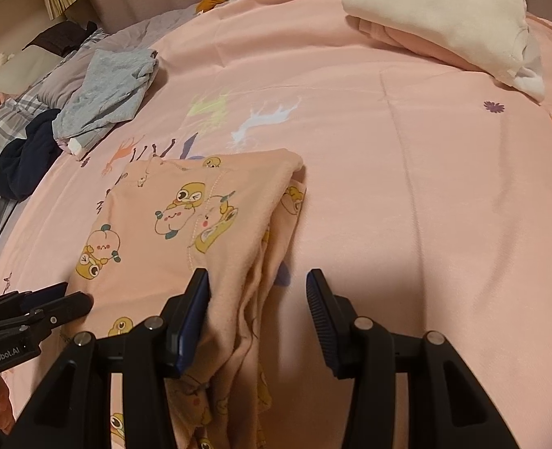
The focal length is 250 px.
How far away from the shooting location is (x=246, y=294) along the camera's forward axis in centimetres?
11.2

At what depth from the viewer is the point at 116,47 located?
631 mm

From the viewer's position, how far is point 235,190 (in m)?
0.153

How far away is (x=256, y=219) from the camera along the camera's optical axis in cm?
12.8

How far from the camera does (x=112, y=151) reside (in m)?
0.320

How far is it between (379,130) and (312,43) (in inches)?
8.92

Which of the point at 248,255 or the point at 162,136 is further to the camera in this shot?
the point at 162,136

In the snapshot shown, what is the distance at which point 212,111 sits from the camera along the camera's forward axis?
0.910 feet

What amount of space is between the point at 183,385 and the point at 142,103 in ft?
1.618

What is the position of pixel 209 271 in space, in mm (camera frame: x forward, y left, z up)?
(116, 32, -23)

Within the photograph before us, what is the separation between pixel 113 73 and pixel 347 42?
0.471 metres

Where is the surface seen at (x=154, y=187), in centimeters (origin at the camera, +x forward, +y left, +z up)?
(18.9, 10.1, 3.0)

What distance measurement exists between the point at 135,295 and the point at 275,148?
15.9cm

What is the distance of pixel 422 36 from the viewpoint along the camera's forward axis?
0.202 m

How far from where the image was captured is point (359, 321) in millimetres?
79

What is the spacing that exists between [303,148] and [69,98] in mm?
783

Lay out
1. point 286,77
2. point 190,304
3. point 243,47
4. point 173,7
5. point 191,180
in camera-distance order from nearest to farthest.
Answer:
1. point 190,304
2. point 191,180
3. point 286,77
4. point 243,47
5. point 173,7

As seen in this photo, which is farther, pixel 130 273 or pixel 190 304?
pixel 130 273

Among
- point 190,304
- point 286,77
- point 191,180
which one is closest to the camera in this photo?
point 190,304

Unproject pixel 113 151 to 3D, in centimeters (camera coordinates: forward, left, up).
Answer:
(31.9, 25.1, 11.1)

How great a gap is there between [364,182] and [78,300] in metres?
0.222

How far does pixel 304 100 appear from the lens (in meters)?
0.238

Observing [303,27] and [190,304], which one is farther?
[303,27]
